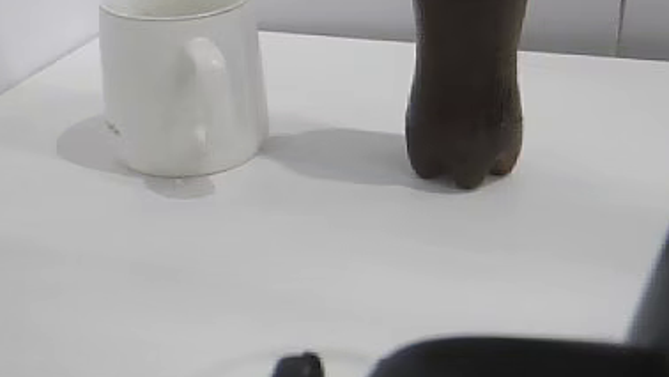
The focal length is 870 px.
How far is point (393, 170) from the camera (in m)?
0.479
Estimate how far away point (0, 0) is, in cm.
59.4
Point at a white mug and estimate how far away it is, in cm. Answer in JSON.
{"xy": [181, 66], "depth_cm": 44.2}
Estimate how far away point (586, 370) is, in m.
0.077
